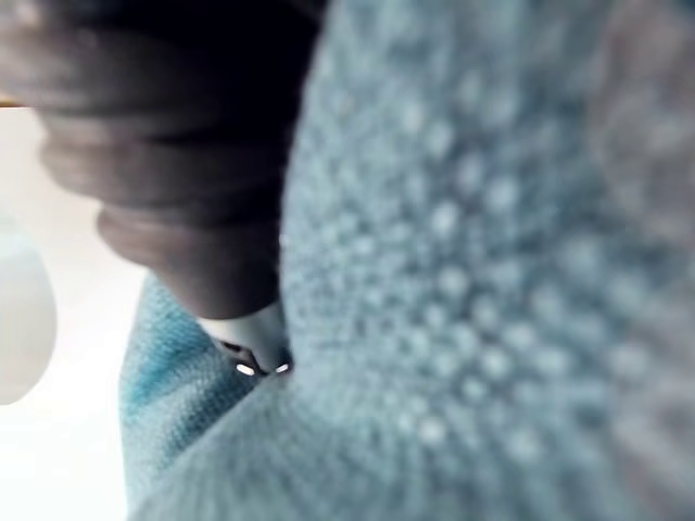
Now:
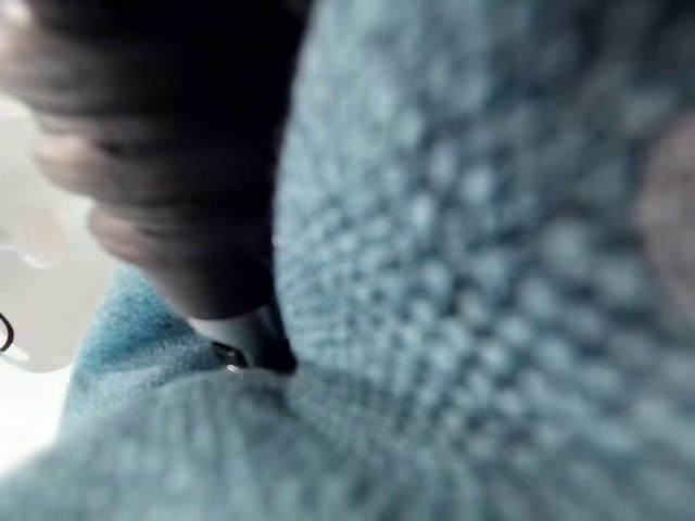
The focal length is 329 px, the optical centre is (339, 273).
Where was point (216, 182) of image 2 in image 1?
on the gripper
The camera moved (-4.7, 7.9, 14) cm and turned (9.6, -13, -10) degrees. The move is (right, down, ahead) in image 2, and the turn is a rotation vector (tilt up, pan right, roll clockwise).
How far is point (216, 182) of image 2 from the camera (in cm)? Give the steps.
Match in image 1: it moves with the camera, so can't triangulate
Estimated depth ≈ 7.0 cm
